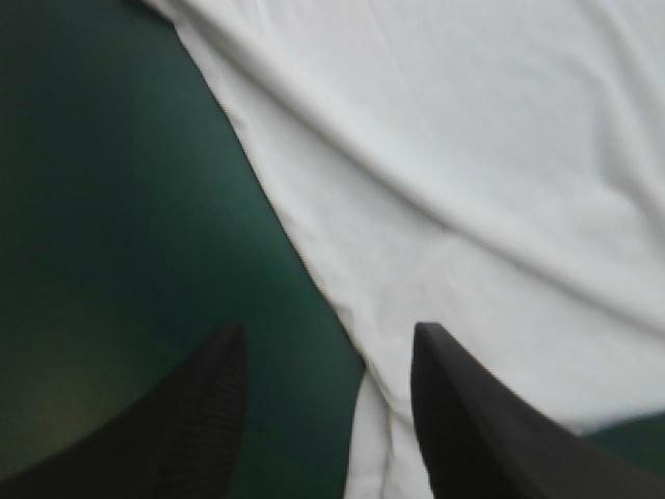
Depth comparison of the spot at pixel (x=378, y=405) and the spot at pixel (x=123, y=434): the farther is the spot at pixel (x=378, y=405).
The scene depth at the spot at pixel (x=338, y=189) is 28.9 centimeters.
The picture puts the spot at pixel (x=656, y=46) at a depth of 32.7 centimeters.
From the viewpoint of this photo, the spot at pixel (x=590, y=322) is 31.4 centimeters away.
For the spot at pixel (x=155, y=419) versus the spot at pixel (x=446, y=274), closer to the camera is the spot at pixel (x=155, y=419).
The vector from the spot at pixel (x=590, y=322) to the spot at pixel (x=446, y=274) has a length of 9.5 centimeters.
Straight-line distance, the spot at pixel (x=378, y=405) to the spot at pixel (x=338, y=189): 12.5 centimeters.
